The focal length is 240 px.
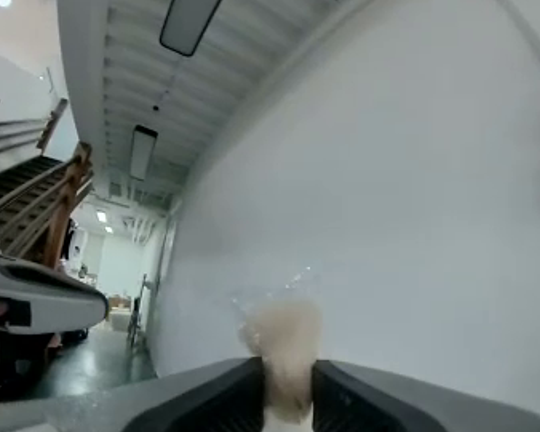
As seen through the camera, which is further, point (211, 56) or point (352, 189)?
point (211, 56)

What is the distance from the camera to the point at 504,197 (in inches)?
11.33

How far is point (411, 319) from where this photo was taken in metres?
0.368

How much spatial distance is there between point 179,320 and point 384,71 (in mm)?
2029

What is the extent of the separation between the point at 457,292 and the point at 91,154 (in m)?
3.534

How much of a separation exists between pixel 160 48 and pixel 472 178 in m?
1.907

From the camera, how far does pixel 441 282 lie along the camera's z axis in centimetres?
34.4

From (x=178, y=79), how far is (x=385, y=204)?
1872 millimetres

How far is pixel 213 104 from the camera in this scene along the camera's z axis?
1977 millimetres

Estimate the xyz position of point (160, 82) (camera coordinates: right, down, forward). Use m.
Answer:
(-0.883, -1.082, 1.750)

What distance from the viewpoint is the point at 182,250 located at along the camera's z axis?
2.236 meters

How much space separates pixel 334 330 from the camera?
0.512 meters

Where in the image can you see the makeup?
(281,336)

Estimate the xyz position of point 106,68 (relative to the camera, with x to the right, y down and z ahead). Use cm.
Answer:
(-130.5, -119.5, 158.0)

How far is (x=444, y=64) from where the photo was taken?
43.4cm

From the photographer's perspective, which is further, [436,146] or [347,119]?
[347,119]

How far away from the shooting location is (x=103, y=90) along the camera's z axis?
70.66 inches

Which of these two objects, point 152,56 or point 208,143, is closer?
point 152,56
